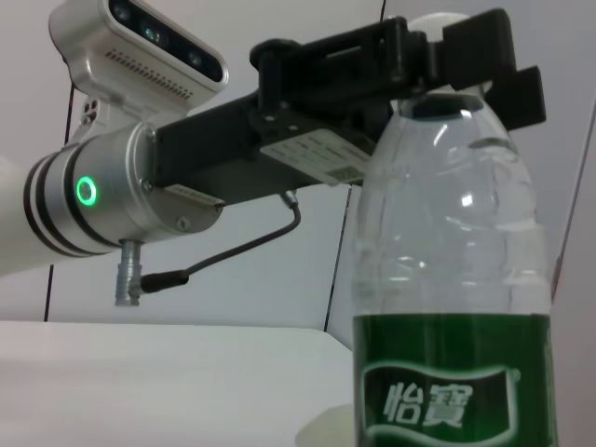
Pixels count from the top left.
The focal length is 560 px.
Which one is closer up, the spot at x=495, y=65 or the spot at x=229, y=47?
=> spot at x=495, y=65
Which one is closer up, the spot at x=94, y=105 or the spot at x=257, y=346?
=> spot at x=94, y=105
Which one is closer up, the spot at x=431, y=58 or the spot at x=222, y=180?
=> spot at x=431, y=58
